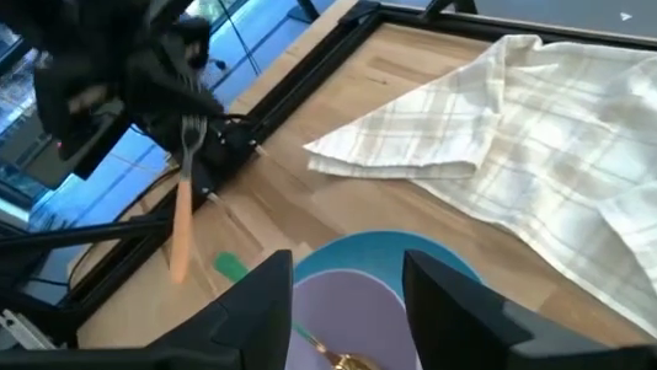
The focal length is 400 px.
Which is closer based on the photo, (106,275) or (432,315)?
(432,315)

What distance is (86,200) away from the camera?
9.538 feet

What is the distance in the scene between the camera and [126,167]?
9.435 ft

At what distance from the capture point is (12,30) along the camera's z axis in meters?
0.319

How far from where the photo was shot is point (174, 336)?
0.199ft

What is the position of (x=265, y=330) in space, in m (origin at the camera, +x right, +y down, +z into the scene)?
(-0.011, 0.025, 0.068)

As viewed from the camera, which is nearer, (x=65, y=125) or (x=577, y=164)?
(x=65, y=125)

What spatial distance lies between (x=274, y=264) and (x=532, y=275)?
327mm

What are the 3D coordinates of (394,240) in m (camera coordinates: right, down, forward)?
(0.066, 0.056, 0.402)

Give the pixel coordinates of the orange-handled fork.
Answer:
(180, 221)

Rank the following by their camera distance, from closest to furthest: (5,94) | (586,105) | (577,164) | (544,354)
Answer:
(544,354), (577,164), (586,105), (5,94)

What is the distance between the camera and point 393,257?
404 mm

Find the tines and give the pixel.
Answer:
(191, 141)

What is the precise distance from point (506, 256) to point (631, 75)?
0.214m

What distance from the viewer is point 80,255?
0.734 metres

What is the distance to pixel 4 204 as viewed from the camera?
294.9cm

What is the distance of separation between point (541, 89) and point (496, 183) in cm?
13.1

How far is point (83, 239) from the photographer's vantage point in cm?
56.2

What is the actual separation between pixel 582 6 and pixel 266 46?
6.500 ft
